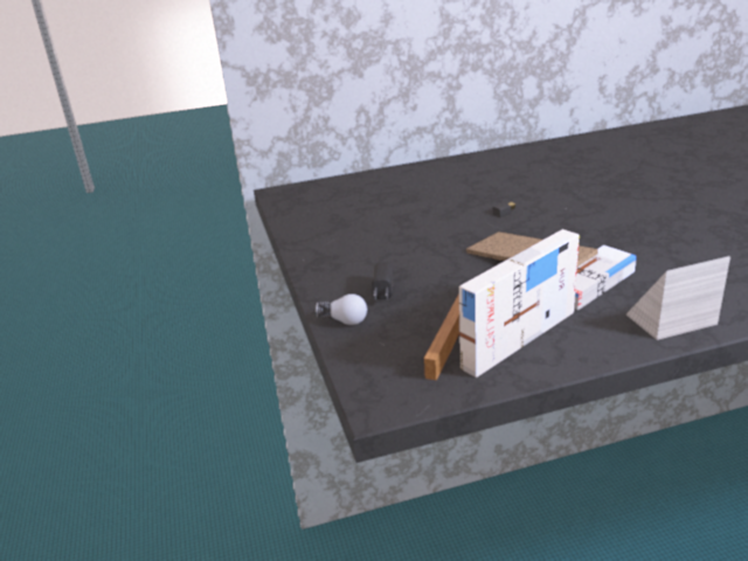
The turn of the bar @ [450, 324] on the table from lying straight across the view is 69°.
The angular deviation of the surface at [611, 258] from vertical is 90°.
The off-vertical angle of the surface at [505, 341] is 0°.
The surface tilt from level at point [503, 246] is 8°.
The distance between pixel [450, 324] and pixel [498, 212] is 31.1 centimetres.
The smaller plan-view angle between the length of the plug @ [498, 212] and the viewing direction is 57°.
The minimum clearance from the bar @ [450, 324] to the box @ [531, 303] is 1.7 centimetres.
